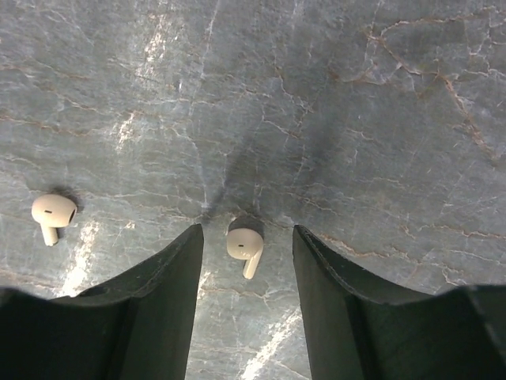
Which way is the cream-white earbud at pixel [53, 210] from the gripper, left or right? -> To reach the cream-white earbud at pixel [53, 210], the hand has to go left.
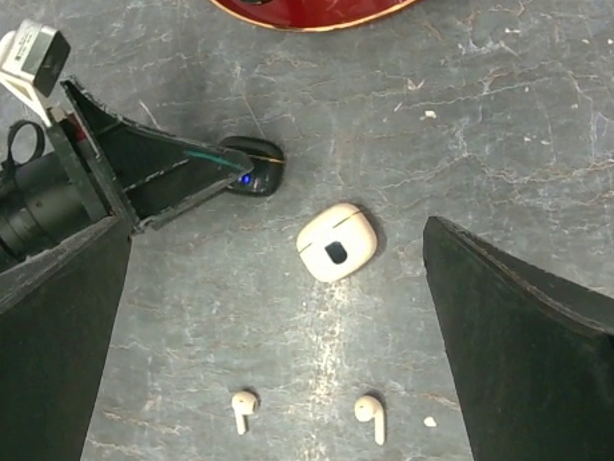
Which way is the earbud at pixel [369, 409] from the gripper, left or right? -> To reach the earbud at pixel [369, 409], the hand has to go right.
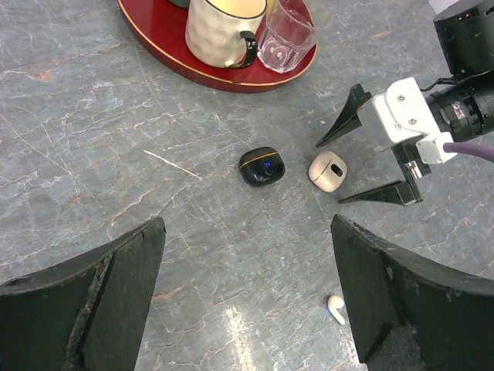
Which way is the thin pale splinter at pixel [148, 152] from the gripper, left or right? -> To reach the thin pale splinter at pixel [148, 152], the hand has to go left.
